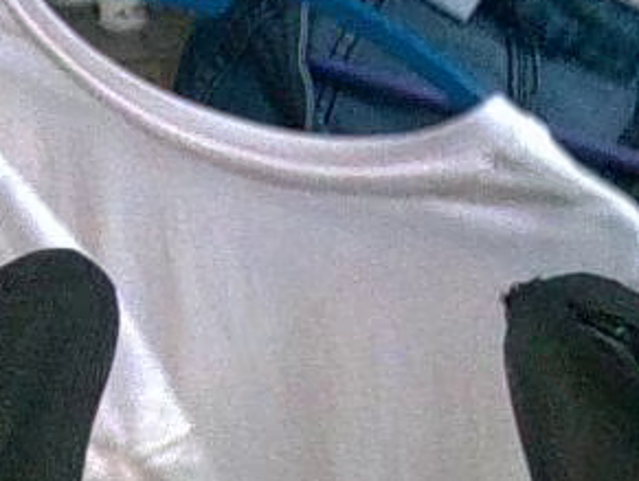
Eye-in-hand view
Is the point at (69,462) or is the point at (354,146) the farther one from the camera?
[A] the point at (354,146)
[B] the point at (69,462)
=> A
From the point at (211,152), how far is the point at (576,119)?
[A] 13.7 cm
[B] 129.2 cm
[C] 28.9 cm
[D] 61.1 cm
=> A
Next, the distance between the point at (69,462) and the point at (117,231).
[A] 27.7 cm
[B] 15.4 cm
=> A
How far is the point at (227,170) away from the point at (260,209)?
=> 1.8 cm
